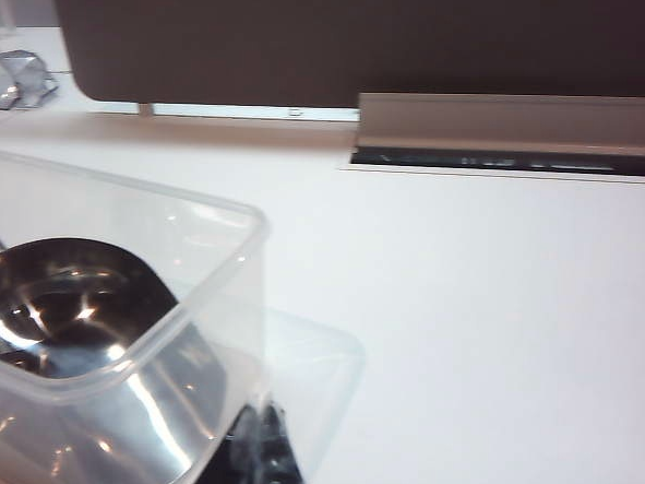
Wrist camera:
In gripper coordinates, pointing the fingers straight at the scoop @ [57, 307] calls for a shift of 13.6cm left and 8.2cm down.
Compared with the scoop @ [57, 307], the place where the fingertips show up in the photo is lower.
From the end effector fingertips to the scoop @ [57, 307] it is 23.2cm.
